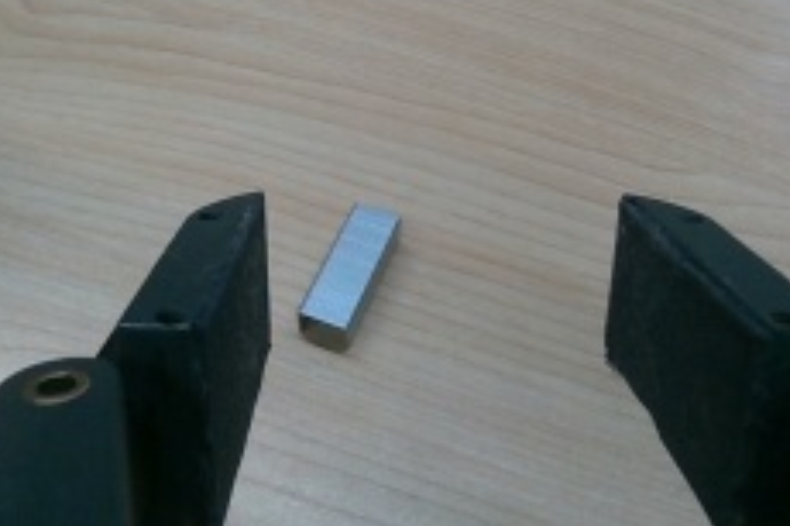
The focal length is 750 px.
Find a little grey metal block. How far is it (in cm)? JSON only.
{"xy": [358, 252], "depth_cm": 18.3}
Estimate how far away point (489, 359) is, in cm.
17.5
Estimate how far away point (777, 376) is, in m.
0.07
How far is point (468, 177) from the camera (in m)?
0.21
